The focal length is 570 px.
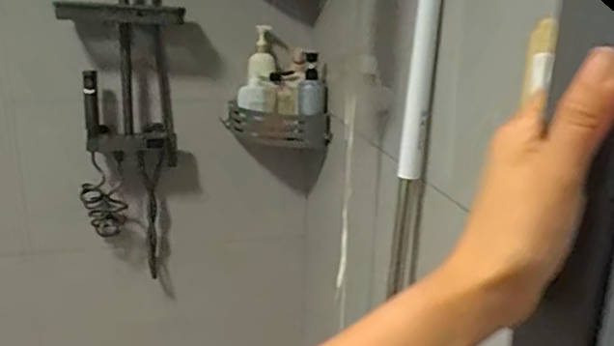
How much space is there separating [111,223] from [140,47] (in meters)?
0.440

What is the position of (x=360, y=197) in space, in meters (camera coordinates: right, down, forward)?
(0.096, 0.044, 1.017)

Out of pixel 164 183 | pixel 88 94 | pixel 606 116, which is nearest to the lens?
pixel 606 116

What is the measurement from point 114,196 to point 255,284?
557mm

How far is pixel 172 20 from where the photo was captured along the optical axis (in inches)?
54.56

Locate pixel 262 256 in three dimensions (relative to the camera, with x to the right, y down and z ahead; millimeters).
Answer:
(-131, 244, 1654)

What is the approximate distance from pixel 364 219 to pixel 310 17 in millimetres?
523

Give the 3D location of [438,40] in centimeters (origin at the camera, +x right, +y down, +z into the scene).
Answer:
(17.7, -17.8, 76.0)

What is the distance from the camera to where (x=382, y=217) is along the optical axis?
1.056 meters

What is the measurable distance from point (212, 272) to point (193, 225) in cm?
20.0

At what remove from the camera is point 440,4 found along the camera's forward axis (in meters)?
0.745

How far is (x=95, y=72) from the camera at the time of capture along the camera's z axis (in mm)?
1168

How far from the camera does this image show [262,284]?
1718 mm

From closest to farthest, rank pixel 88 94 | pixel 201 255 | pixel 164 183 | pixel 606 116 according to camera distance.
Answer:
pixel 606 116
pixel 88 94
pixel 164 183
pixel 201 255

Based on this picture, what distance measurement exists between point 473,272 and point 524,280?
2.2cm

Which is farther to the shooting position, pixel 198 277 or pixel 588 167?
pixel 198 277

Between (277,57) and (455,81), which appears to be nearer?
(455,81)

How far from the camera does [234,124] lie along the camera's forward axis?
141.6cm

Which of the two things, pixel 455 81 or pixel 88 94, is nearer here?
pixel 455 81

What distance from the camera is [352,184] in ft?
3.238

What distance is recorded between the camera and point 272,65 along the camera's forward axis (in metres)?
1.435

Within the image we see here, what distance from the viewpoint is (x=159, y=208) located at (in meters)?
1.427

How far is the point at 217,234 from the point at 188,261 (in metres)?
0.114
